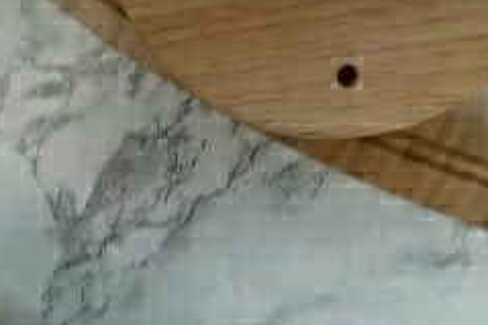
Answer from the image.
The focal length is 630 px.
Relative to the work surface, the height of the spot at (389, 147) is 16 millimeters.
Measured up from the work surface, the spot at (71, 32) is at 0 millimeters.
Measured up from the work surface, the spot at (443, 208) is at 15 millimeters.
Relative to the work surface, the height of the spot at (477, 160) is 15 millimeters.
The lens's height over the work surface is 280 millimeters.
